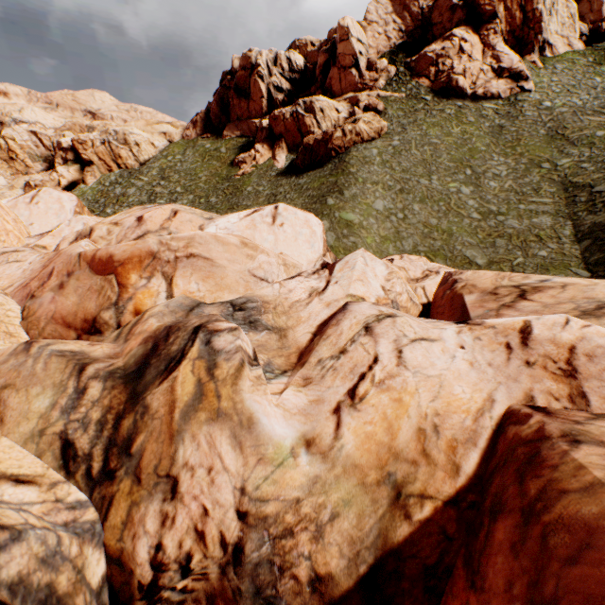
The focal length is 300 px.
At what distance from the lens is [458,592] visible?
4.25 meters

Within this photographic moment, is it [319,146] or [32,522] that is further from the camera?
[319,146]

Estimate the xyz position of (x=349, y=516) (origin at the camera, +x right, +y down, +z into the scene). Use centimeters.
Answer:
(80, 368, 520)

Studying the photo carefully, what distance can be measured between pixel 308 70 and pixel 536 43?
1293 inches

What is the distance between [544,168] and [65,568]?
135 ft

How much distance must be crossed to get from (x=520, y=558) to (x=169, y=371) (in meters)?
6.12

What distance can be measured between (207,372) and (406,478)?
4170 mm

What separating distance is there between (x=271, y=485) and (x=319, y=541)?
3.82ft

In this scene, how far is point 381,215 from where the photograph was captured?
2845cm

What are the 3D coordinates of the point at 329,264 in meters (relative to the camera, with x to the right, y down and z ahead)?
(1.09, -1.55, 12.28)

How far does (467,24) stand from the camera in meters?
42.1

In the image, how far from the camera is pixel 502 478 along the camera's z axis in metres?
4.62

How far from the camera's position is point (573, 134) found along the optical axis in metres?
31.9

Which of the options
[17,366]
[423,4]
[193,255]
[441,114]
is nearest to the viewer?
[17,366]

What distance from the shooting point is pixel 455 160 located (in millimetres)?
32875

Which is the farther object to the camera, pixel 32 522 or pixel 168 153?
pixel 168 153

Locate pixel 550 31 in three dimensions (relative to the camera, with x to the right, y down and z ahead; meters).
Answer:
(35.25, -38.47, 42.97)

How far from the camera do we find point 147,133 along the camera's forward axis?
54094 millimetres

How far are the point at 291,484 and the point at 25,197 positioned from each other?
2297 centimetres

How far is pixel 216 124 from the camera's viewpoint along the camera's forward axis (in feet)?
171

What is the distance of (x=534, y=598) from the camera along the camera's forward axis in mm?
3059

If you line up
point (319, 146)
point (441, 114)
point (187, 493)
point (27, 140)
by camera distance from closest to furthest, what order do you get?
point (187, 493) < point (319, 146) < point (441, 114) < point (27, 140)

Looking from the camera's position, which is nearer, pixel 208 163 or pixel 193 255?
pixel 193 255
